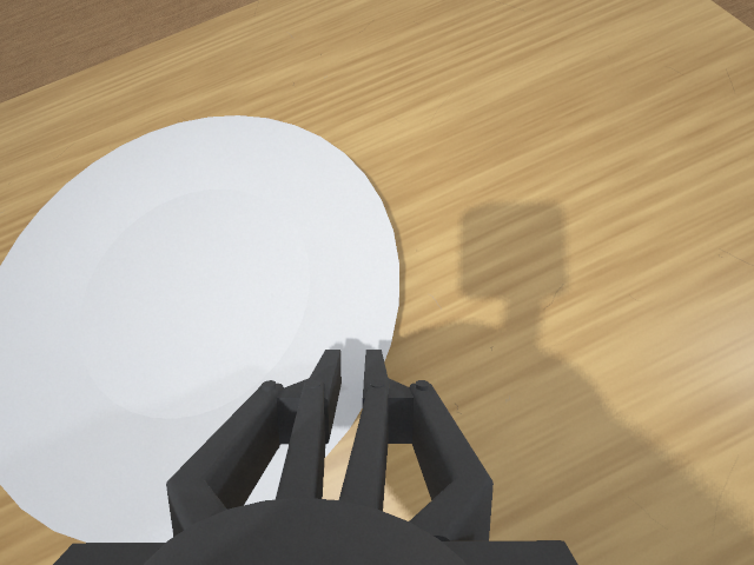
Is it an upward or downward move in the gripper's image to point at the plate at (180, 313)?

up

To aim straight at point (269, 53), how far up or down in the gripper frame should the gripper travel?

20.1cm up

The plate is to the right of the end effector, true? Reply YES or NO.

NO

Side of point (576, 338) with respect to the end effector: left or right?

right

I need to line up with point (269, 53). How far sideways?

7.8cm to the left

